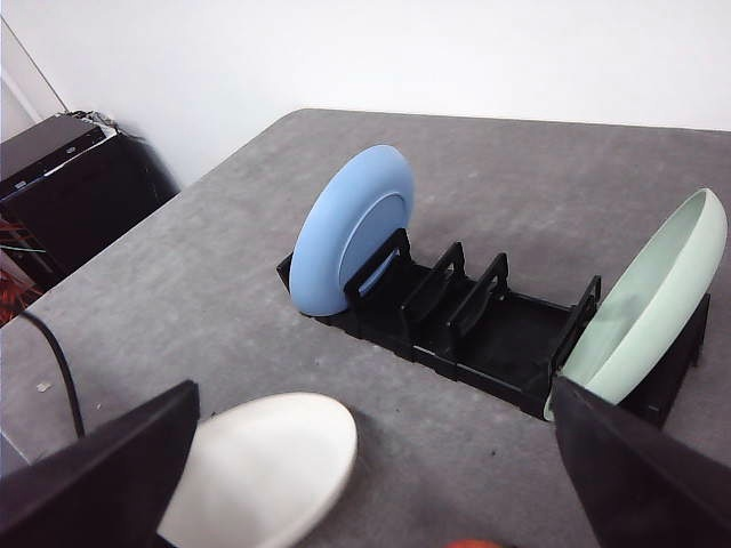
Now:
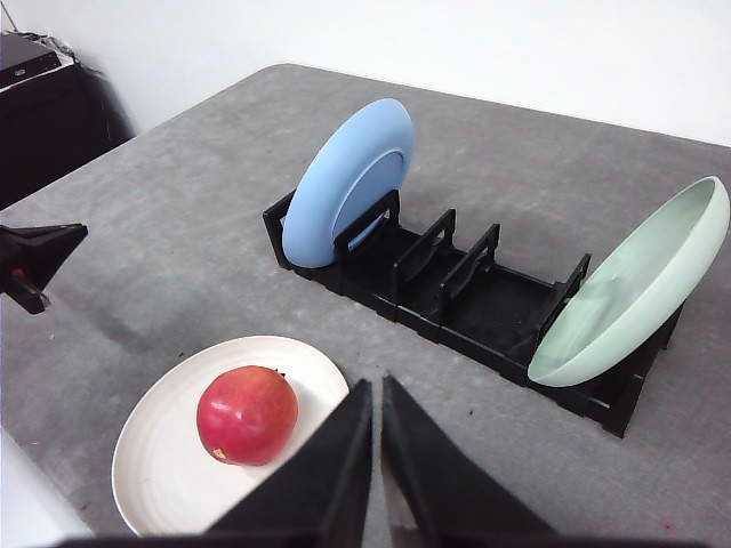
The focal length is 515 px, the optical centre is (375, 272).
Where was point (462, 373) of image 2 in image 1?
[482, 411]
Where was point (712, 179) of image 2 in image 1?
[705, 191]
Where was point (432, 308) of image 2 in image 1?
[445, 346]
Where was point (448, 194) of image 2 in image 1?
[462, 221]
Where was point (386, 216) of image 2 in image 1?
[398, 254]
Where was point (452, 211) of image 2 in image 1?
[458, 244]
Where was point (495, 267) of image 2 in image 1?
[509, 295]
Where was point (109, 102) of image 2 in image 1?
[153, 164]
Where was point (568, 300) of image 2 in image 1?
[586, 324]
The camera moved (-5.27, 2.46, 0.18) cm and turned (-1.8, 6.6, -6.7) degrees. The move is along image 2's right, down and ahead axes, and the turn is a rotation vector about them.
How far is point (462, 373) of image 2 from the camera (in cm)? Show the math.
Match in image 1: (482, 411)
Lens distortion: small
Without the rotation = (482, 411) rotated by (1.8, -6.6, 6.7) degrees = (405, 400)
Shift in x = 405 - 462 = -57 px
Pixels from centre = 405 - 375 = 30 px
Depth = (focal length · move right - pixels from centre · move ahead) / shift = (515 · (-5.27) - 30 · 0.18) / (-57) = (-2714.05 - 5.4) / (-57) = -2719.45 / (-57) = 47.7 cm
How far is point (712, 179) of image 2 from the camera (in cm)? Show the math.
Match in image 1: (705, 191)
Lens distortion: small
Without the rotation = (705, 191) rotated by (1.8, -6.6, 6.7) degrees = (635, 214)
Shift in x = 635 - 712 = -77 px
Pixels from centre = 635 - 375 = 260 px
Depth = (focal length · move right - pixels from centre · move ahead) / shift = (515 · (-5.27) - 260 · 0.18) / (-77) = (-2714.05 - 46.8) / (-77) = -2760.85 / (-77) = 35.9 cm
